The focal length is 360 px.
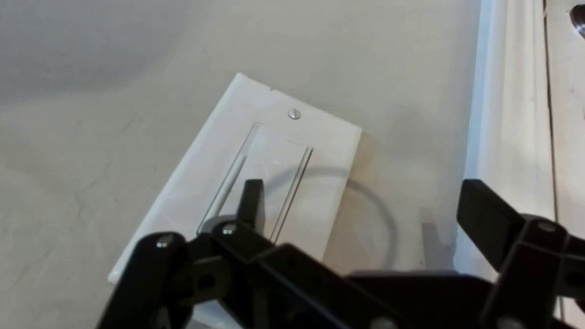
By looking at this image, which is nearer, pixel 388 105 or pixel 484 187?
pixel 484 187

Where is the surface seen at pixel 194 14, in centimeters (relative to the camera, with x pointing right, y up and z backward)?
(-6.1, 9.4, -22.5)

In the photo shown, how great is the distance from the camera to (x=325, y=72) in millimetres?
230

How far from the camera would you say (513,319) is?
71mm

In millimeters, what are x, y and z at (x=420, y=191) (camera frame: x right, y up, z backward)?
(73, -16, -206)

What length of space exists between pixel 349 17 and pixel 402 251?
171 millimetres

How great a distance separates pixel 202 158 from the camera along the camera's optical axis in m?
0.175

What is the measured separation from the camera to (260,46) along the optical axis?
22.7 cm

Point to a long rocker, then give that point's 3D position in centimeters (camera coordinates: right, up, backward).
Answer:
[271,159], at (-1.1, 0.2, -18.2)

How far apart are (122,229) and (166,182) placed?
28mm

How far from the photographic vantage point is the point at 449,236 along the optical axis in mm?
198

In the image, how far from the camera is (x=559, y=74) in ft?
1.016

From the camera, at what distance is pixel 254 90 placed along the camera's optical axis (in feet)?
0.665

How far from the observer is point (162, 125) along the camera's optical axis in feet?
0.605

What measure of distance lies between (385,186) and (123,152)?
0.448ft

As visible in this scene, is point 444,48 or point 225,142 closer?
point 225,142

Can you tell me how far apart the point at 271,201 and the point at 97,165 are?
8.2cm

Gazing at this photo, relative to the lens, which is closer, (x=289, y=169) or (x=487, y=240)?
(x=487, y=240)

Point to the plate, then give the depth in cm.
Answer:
[196, 184], 16.8 cm
